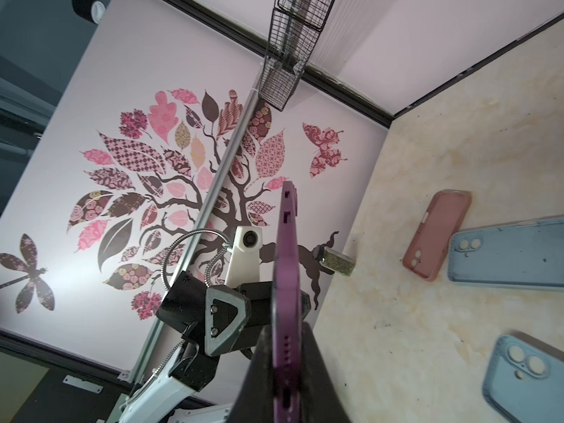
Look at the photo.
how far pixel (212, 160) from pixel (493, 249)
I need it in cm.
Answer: 69.2 cm
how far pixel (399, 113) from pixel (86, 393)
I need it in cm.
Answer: 129.4 cm
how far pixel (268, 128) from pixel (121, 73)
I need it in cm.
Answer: 46.2 cm
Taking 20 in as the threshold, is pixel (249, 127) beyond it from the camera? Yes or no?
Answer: Yes
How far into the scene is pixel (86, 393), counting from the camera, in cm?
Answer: 76.6 cm
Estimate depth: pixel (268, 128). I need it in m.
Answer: 0.771 m
